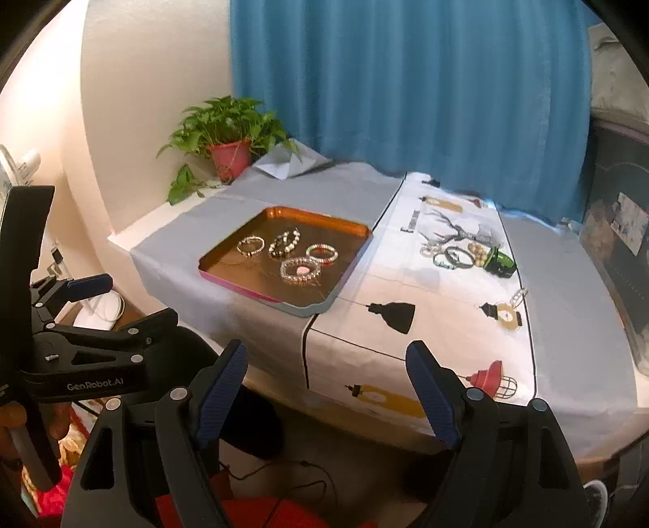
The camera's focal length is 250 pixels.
[request] Which is closer to the camera if you compare the surface at 248,291 and the surface at 451,346? Answer in JSON.
[reply] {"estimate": "surface at 451,346"}
[request] What's the spatial distance between the surface at 277,291 and the surface at 339,59 in mm? Roughly is fine. Answer in JSON.
[reply] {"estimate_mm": 731}
[request] From where this photo was taken, how far away is the surface at 530,265 in mm? Roughly is fine. Answer in JSON.
[reply] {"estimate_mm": 409}
[request] Which is farther from the spot the photo was taken from, the surface at 213,255 or the surface at 187,377? Answer in JSON.
[reply] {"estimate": "surface at 213,255"}
[request] what is distance between the surface at 530,265 and the surface at 248,291
(in mm) Roughly is fine. Answer in JSON.
[reply] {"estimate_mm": 563}
